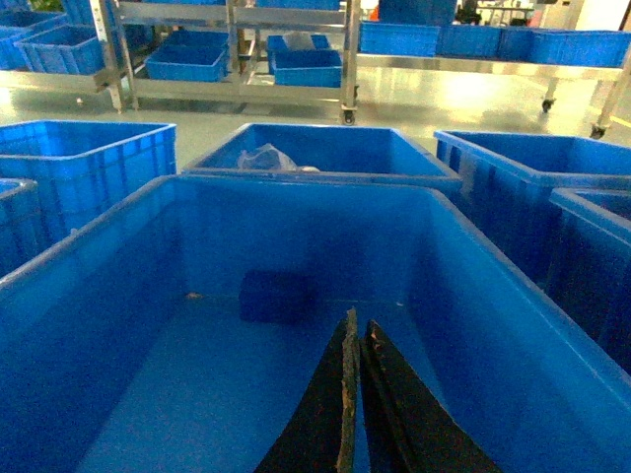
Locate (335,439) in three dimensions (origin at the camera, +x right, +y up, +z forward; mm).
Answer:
(2, -30, 61)

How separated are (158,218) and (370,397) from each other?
1.296 ft

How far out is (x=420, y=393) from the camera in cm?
7.4

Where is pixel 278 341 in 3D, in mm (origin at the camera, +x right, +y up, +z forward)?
(-50, -106, 442)

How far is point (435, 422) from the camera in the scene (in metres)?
0.066

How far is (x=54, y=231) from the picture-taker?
1.897 feet

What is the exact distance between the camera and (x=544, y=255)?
0.523m

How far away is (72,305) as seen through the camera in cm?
27.7

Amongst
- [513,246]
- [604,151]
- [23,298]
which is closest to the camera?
[23,298]

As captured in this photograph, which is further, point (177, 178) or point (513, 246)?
point (513, 246)

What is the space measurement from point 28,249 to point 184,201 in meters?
0.166

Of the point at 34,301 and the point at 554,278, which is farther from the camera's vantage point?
the point at 554,278

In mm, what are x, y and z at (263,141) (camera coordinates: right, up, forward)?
(-139, 243, 925)

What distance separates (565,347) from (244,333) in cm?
33.4

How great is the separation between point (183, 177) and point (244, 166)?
10.98 inches

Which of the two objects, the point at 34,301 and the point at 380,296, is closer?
the point at 34,301

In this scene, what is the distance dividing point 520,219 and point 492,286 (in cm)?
30.1

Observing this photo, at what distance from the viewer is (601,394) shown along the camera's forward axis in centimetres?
17.6

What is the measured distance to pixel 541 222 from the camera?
0.505m

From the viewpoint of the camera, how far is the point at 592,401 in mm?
181

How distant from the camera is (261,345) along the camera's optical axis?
437mm

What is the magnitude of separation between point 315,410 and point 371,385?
0.057ft

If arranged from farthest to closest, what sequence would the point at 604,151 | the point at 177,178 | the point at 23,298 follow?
1. the point at 604,151
2. the point at 177,178
3. the point at 23,298
